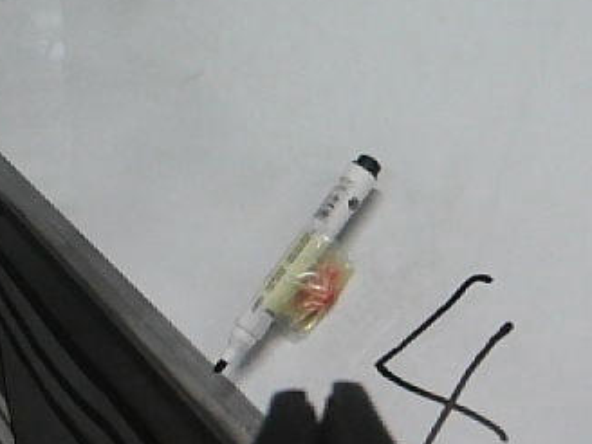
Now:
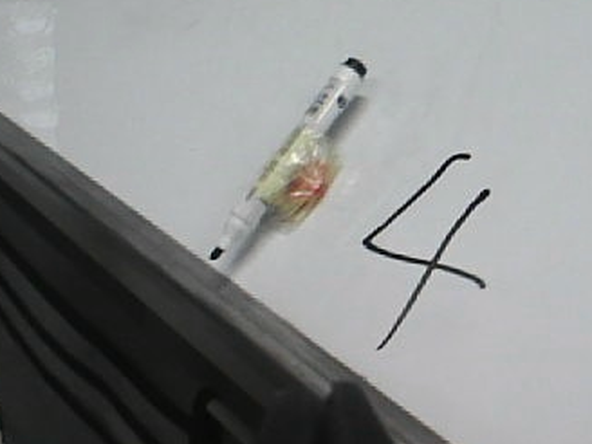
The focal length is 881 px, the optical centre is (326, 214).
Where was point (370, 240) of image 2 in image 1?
[384, 364]
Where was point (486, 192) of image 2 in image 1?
[508, 325]
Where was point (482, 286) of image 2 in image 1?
[503, 437]
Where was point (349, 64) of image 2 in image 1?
[361, 161]
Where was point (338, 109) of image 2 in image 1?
[349, 211]
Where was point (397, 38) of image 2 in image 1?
[415, 123]
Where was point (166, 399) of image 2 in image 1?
out of view
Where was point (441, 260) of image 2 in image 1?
[459, 400]
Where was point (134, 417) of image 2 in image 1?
out of view
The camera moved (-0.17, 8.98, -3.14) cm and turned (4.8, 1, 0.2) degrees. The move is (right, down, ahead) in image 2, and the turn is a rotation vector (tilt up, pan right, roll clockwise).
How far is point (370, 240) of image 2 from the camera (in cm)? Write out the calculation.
In image 1: (384, 364)
Lens distortion: small
With the camera's turn undone = (384, 364) rotated by (-4.8, -1, -0.2) degrees = (370, 441)
Disparity in y = 441 − 240 = 201 px
Pixels from centre = 441 − 214 = 227 px
Depth = (focal length × move down − pixels from centre × move ahead) ÷ disparity = (881 × 8.98 − 227 × (-3.14)) ÷ 201 = (7911.38 − (-712.78)) ÷ 201 = 8624.16 ÷ 201 = 42.9 cm
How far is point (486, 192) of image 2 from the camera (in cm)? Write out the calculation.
In image 1: (508, 325)
Lens distortion: small
With the camera's turn undone = (508, 325) rotated by (-4.8, -1, -0.2) degrees = (495, 400)
Disparity in y = 400 − 192 = 208 px
Pixels from centre = 400 − 214 = 186 px
Depth = (focal length × move down − pixels from centre × move ahead) ÷ disparity = (881 × 8.98 − 186 × (-3.14)) ÷ 208 = (7911.38 − (-584.04)) ÷ 208 = 8495.42 ÷ 208 = 40.8 cm
